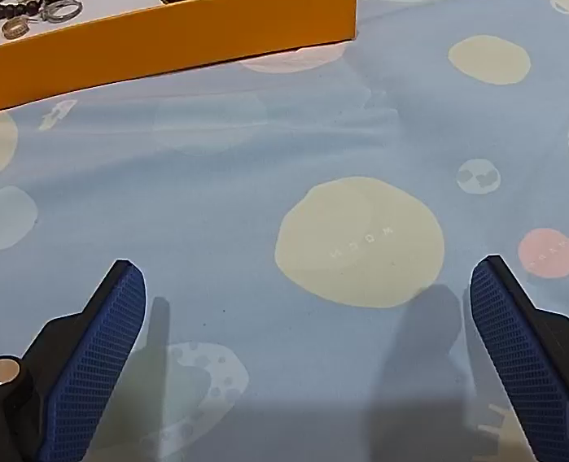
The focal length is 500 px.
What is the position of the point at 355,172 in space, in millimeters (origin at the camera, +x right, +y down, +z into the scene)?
(23, -19, 162)

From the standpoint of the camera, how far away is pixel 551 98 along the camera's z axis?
6.81 inches

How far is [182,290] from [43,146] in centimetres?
8.9

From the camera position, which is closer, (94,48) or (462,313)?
(462,313)

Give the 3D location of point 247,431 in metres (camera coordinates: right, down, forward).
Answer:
(-0.010, 0.051, 0.122)

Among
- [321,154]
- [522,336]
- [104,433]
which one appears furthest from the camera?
[321,154]

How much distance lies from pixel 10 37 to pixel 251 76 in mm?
148

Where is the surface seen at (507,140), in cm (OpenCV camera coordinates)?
(7.9, -3.0, 16.4)

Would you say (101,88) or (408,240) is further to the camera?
(101,88)

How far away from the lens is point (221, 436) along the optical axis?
0.397ft

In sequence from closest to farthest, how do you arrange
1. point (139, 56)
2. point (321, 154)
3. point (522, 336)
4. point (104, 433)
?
point (522, 336)
point (104, 433)
point (321, 154)
point (139, 56)

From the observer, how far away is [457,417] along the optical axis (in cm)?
11.8

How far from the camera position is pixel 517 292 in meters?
0.097

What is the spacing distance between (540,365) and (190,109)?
0.149m

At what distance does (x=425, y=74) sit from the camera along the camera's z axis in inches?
7.31

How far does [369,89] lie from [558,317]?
121 mm

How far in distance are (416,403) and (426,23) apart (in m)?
0.163

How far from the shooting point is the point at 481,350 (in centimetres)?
12.6

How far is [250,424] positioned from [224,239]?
0.185ft

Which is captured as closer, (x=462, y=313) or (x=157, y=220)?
(x=462, y=313)

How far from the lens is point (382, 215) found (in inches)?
5.97

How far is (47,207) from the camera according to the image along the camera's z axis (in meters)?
0.164

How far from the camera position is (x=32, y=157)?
0.178 meters
